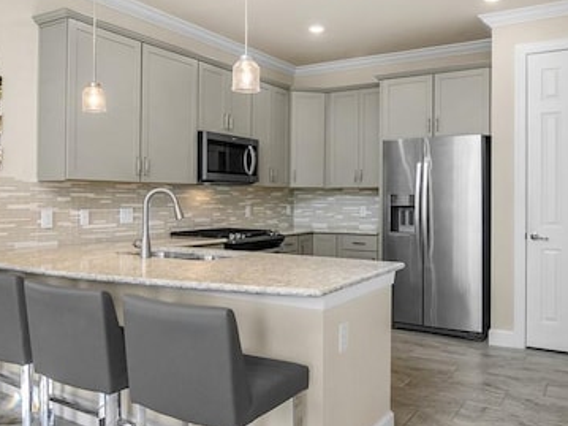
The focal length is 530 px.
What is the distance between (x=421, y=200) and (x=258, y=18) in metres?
2.11

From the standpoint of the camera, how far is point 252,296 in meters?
2.26

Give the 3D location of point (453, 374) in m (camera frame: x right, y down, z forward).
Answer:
(1.15, 1.09, 3.64)

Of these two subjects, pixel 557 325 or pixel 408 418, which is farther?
pixel 557 325

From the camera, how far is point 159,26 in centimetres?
430

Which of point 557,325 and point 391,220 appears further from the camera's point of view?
point 391,220

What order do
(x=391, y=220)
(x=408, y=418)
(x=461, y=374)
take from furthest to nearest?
(x=391, y=220), (x=461, y=374), (x=408, y=418)

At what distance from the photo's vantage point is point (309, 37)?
15.9 ft

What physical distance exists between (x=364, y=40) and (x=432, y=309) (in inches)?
100

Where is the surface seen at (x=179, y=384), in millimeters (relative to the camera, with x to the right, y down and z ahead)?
(-334, 546, 1742)

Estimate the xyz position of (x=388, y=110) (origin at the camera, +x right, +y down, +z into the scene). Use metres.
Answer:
(1.01, -1.00, 5.07)

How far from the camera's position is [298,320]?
84.4 inches

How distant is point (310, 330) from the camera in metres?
2.11

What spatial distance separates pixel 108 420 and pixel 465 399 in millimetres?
2132

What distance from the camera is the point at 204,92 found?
4.47 m

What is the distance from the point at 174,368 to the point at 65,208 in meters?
2.34

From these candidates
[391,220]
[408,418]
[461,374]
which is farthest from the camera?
[391,220]

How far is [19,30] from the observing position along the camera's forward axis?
3.38 m

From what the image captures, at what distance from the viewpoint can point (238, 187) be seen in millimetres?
5420

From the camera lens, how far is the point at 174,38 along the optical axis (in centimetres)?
449

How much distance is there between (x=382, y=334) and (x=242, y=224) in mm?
3110

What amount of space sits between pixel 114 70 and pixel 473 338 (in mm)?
3541
